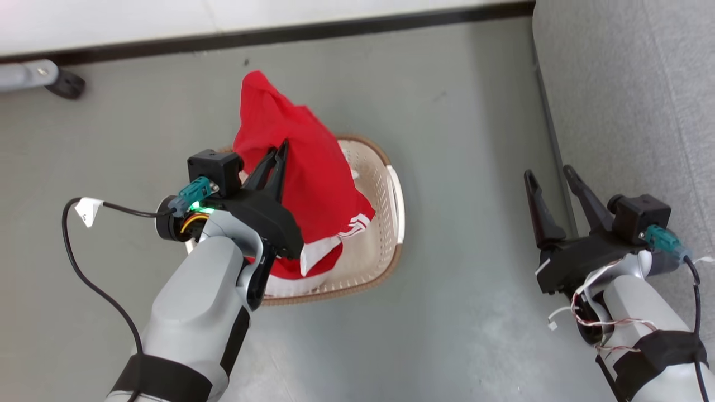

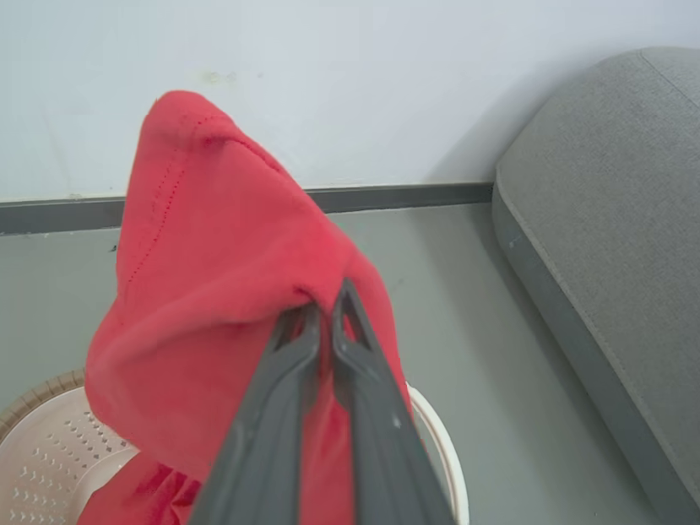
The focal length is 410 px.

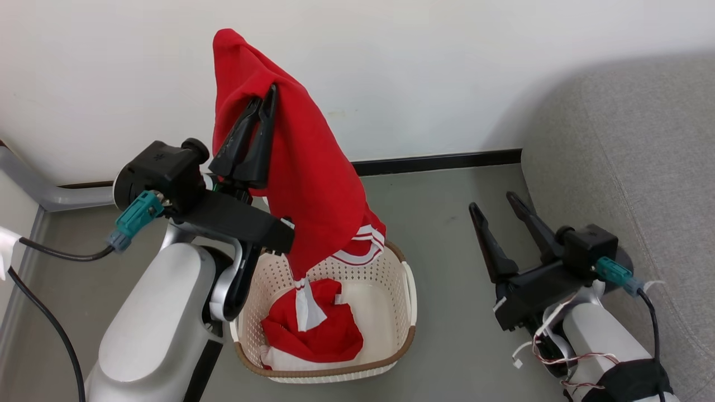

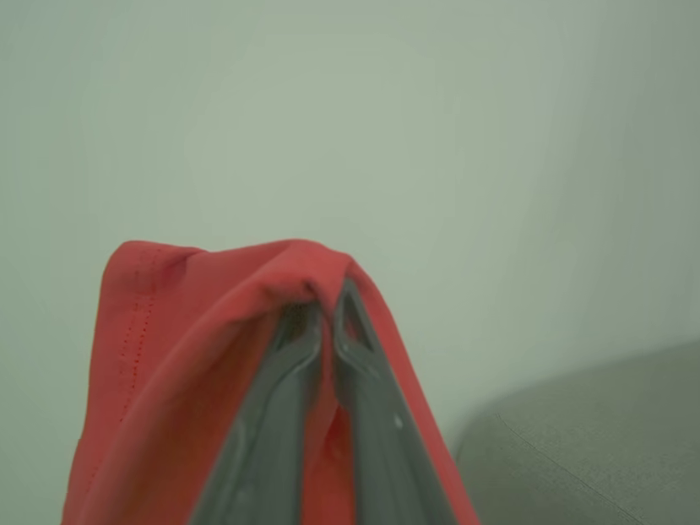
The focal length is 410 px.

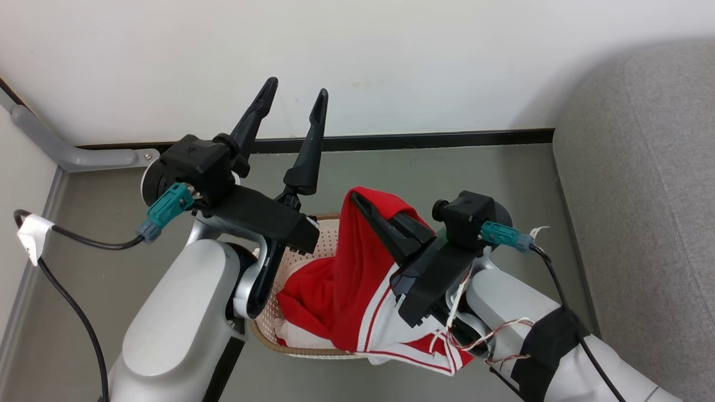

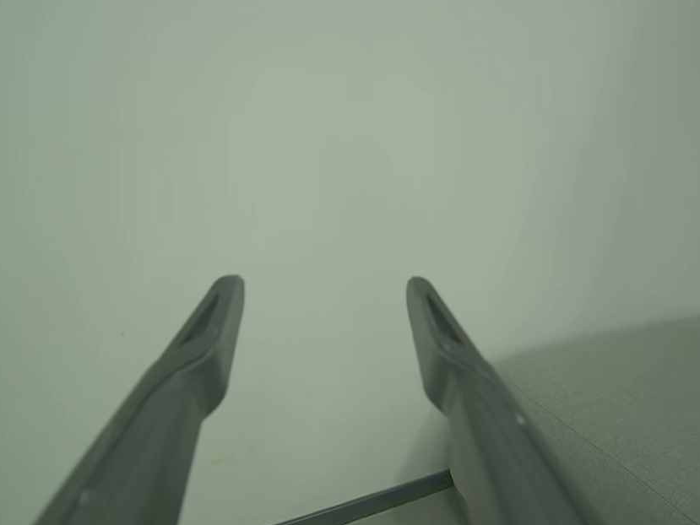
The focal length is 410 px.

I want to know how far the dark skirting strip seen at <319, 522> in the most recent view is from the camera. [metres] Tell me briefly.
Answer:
Roughly 0.672 m from the viewpoint.
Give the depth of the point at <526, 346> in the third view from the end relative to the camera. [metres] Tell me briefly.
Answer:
Looks like 0.741 m.
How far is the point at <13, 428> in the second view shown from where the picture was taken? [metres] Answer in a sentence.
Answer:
That's 0.225 m.
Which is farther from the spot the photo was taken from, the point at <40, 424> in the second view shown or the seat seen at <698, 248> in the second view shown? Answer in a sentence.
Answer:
The farther one is the seat seen at <698, 248> in the second view shown.
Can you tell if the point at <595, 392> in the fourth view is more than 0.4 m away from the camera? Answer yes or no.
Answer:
yes
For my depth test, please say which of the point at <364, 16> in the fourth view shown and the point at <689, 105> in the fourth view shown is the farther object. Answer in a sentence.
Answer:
The point at <689, 105> in the fourth view shown is more distant.
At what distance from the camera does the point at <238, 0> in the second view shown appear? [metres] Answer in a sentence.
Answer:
It's roughly 0.333 m from the lens.
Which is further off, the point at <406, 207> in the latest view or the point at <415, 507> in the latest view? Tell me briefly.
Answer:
The point at <415, 507> in the latest view, by depth.
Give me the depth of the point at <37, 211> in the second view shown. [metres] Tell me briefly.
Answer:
Roughly 0.424 m from the viewpoint.
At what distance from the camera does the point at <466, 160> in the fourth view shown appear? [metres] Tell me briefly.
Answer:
Close to 0.584 m.
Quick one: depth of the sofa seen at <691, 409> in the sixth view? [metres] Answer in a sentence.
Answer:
Its depth is about 0.544 m.
